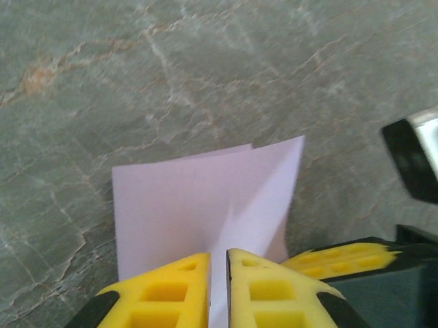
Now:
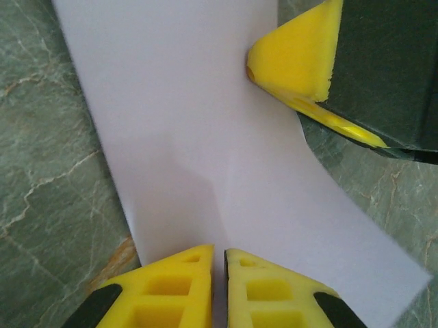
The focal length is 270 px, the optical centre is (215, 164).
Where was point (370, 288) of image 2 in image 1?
out of view
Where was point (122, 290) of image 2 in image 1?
on the gripper
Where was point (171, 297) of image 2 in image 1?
on the gripper
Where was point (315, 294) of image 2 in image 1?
on the gripper
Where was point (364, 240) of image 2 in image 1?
out of view
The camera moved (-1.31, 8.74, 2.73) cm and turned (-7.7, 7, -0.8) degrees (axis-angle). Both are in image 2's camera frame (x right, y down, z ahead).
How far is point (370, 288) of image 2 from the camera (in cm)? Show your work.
Same point in image 1: out of view, so can't triangulate
Depth: about 15.5 cm
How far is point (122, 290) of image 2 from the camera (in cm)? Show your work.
Same point in image 1: it moves with the camera, so can't triangulate
Depth: about 6.6 cm
